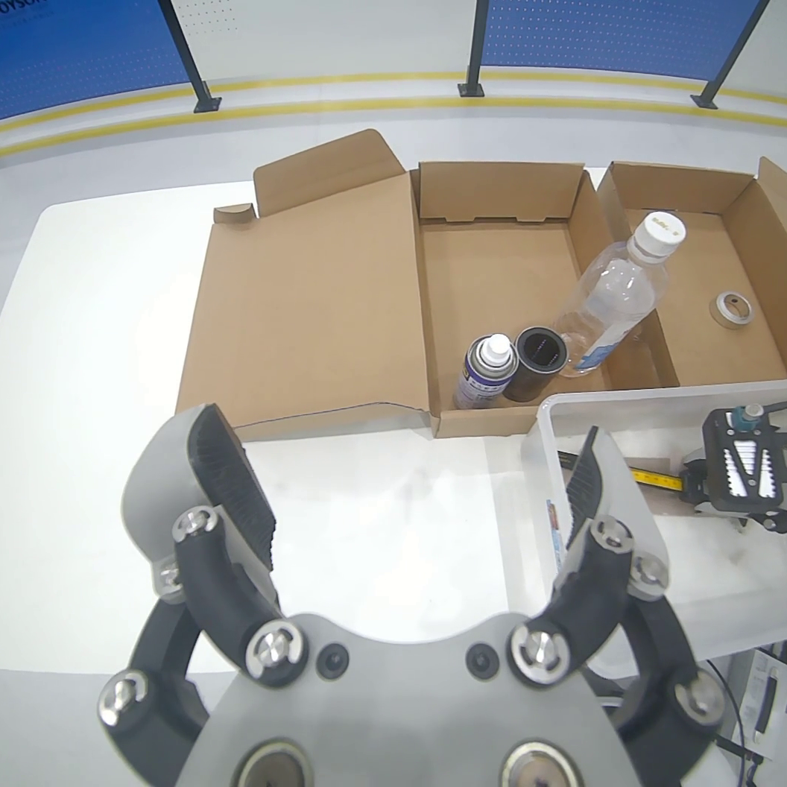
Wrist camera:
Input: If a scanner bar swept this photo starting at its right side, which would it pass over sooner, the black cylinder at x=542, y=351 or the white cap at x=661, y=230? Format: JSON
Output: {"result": "the white cap"}
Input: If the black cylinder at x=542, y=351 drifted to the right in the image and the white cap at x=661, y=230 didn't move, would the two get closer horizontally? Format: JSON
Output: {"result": "yes"}
